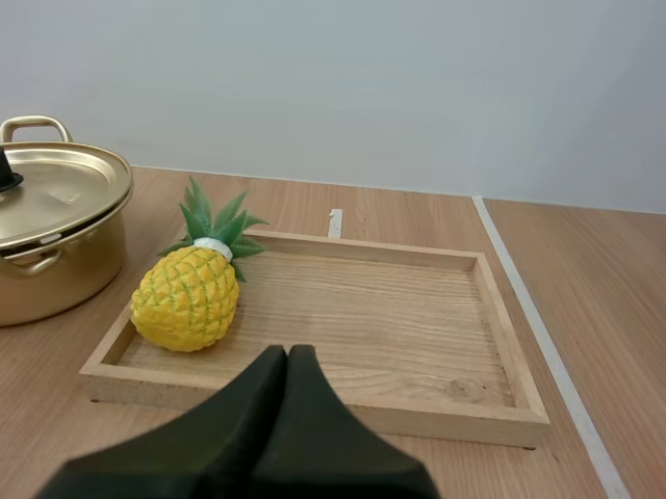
(1) Check whether the tray at (437,416) lies at a greater depth than the surface at (454,298).
Solution: no
(2) What is the distance between the camera and the surface at (477,158) (cm)?
Solution: 45.4 centimeters
(3) How far is the surface at (614,321) from where the picture was taken (cm)?
Solution: 32.1 centimeters
(4) Distance of the yellow pineapple at (187,295) from the lens (cm)?
Solution: 22.5 centimeters
(5) Give me the depth of the surface at (121,96). Give it in cm.
Solution: 43.7 centimeters
(6) Check whether the distance from the camera to the surface at (313,154) exceeds 30 centimeters.
Solution: yes
(7) please estimate depth for the surface at (631,106)
Give it in cm.
Solution: 41.1 centimeters
